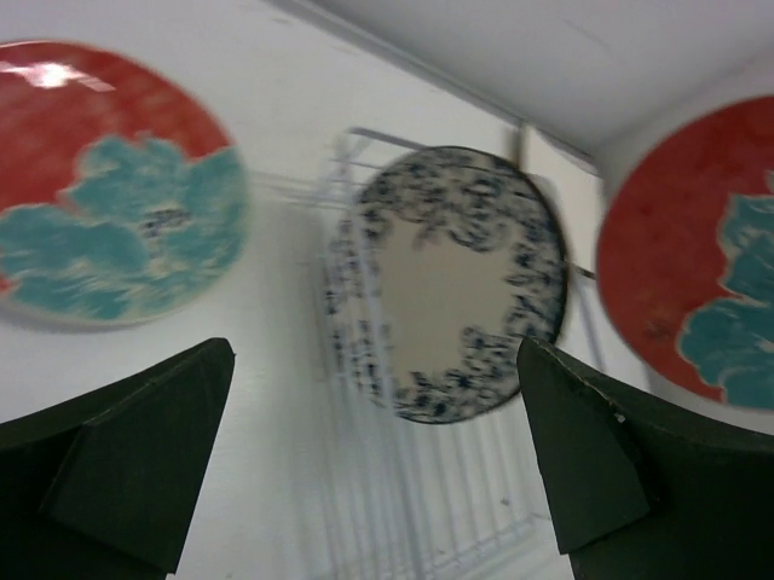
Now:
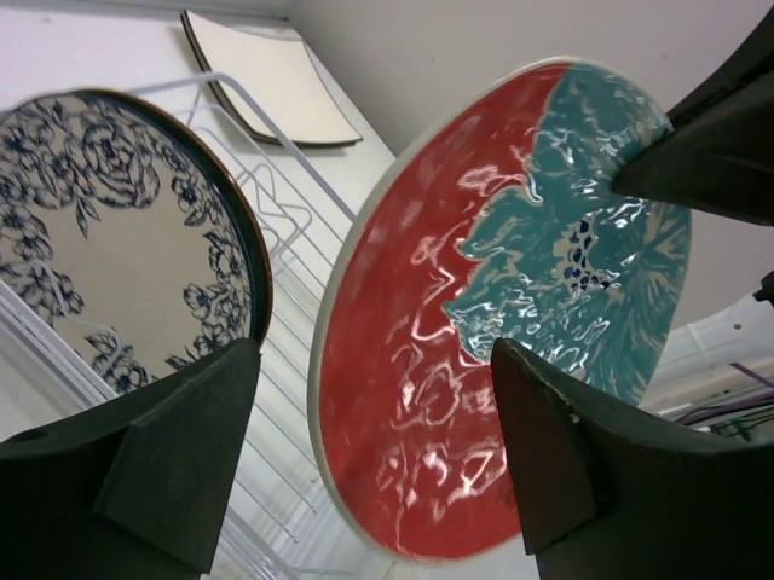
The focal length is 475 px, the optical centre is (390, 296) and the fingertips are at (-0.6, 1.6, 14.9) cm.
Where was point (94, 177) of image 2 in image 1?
[451, 213]
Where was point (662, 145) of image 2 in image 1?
out of view
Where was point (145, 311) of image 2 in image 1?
[423, 325]
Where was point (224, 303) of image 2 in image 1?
[496, 355]
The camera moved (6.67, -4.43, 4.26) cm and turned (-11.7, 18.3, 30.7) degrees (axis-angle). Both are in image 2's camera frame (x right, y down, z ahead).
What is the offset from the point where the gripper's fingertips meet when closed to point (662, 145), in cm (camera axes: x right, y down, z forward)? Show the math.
Same point in image 1: out of view, so can't triangulate
Depth: about 19.4 cm
Right of the camera: about 11.3 cm
Down from the camera: about -6.3 cm
From the fingertips = (right, down, depth) - fingertips = (11.3, -6.3, 19.4) - (-0.6, 1.6, 14.9) = (11.9, -7.9, 4.5) cm
Between the fingers? no
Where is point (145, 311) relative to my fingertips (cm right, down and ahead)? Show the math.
Same point in image 1: (423, 325)
Lens distortion: small
With the camera's turn undone = (423, 325) rotated by (11.7, -18.3, -30.7) degrees = (260, 250)
Shift in x = 260 - 145 = 115 px
Pixels from centre = 260 - 390 = -130 px
Depth = (focal length * move right - pixels from centre * move ahead) / shift = (475 * 6.67 - (-130) * 4.26) / 115 = (3168.25 - (-553.8)) / 115 = 3722.05 / 115 = 32.4 cm
Right of the camera = (x - centre x) * depth / focal length = (145 - 390) * 32.4 / 475 = -16.7 cm
Down from the camera = (y - centre y) * depth / focal length = (311 - 296) * 32.4 / 475 = 1.0 cm
From the fingertips = (right, down, depth) - fingertips = (-16.7, 1.0, 32.4) - (-0.6, 1.6, 14.9) = (-16.1, -0.6, 17.5) cm
Between the fingers? no
